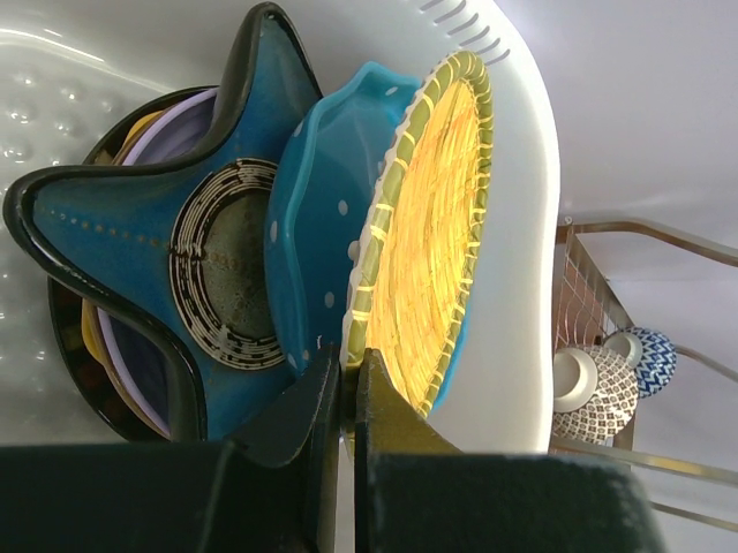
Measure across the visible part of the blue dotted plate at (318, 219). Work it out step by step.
True span ~ 13.1 cm
Opposite edges: (281, 346), (368, 63)
Span in the image = sqrt((368 - 281)**2 + (346 - 63)**2) = 296 px
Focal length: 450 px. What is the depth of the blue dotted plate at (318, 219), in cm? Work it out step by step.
Distance = focal length * true span / span in the image = 450 * 13.1 / 296 = 19.9 cm
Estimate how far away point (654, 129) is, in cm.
34.9
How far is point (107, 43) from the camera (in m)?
0.223
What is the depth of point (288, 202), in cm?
16.3
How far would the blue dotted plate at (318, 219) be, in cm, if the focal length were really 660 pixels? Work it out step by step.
Distance = focal length * true span / span in the image = 660 * 13.1 / 296 = 29.2 cm
